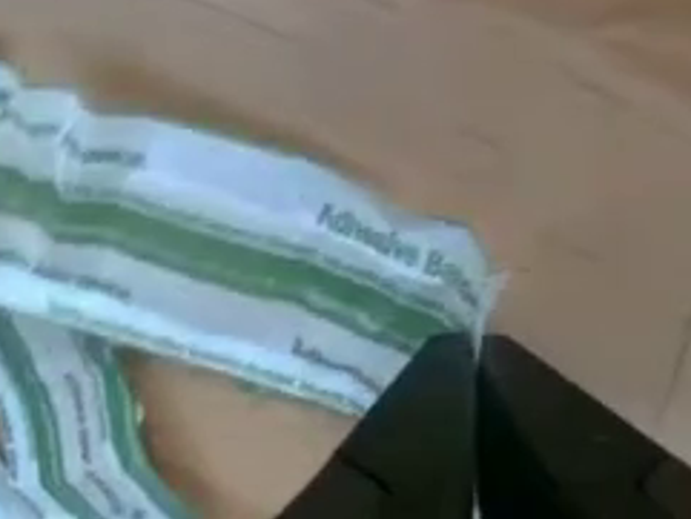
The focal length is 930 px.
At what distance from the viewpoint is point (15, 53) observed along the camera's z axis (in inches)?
5.01

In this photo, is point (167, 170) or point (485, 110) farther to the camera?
point (167, 170)

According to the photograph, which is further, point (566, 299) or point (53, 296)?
point (53, 296)

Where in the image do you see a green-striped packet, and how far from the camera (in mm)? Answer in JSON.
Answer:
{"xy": [187, 245], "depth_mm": 123}

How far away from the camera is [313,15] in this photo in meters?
0.105

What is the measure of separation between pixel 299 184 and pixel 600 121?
37mm

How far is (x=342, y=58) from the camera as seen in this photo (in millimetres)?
105

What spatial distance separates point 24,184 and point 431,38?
2.56 inches

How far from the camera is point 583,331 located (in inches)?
4.06

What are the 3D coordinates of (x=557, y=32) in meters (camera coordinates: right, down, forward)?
(0.022, -0.023, 0.093)

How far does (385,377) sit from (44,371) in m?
0.057

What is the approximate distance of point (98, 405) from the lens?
0.139 m

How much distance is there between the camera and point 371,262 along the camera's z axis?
0.111 meters

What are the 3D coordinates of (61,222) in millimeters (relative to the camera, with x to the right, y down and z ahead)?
(-39, -5, 132)

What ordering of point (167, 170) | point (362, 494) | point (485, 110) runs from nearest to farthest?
point (362, 494) < point (485, 110) < point (167, 170)

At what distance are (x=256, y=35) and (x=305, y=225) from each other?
0.023m

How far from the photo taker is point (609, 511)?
0.065 metres

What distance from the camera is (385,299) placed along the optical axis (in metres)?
0.111
